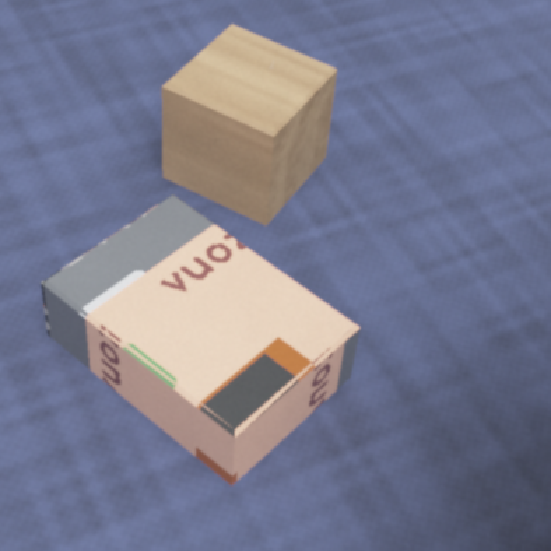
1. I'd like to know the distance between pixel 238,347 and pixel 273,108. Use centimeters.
about 6 centimeters
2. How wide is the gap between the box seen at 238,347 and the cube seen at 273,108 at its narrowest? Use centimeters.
about 2 centimeters
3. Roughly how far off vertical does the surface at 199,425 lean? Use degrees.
about 0°
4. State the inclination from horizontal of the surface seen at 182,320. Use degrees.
about 0°
